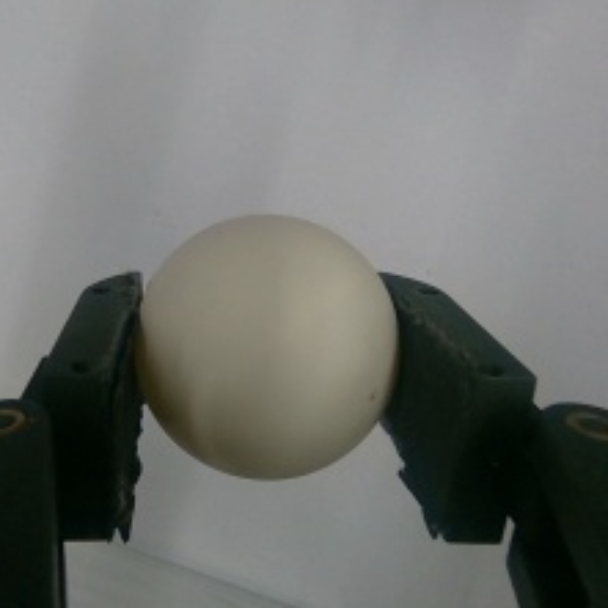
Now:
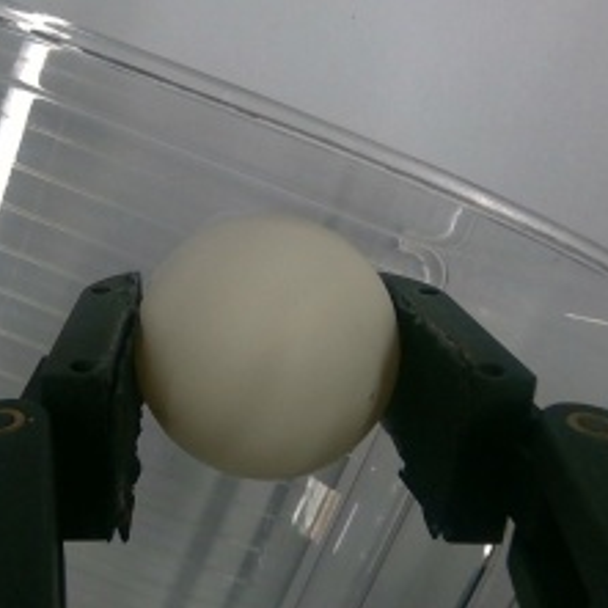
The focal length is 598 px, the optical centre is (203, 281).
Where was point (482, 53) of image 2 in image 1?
[362, 515]
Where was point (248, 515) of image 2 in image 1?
out of view
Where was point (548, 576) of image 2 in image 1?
on the gripper
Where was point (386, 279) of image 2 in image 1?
on the gripper
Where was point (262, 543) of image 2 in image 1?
out of view
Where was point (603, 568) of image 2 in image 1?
on the gripper
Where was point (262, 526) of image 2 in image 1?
out of view
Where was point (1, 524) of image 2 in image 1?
on the gripper
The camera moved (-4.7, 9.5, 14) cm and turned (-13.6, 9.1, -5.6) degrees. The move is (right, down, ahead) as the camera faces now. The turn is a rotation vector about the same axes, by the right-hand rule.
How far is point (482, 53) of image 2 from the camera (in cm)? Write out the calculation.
Match in image 1: (362, 515)
Lens distortion: small
With the camera's turn undone = (362, 515) rotated by (13.6, -9.1, 5.6) degrees = (242, 367)
Disparity in y = 367 - 53 = 314 px
Pixels from centre = 367 - 281 = 86 px
Depth = (focal length * move down - pixels from centre * move ahead) / disparity = (598 * 9.5 - 86 * 14) / 314 = (5681 - 1204) / 314 = 4477 / 314 = 14.3 cm
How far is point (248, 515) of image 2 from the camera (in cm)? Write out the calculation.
Match in image 1: out of view, so can't triangulate
Depth by eye: about 16.1 cm
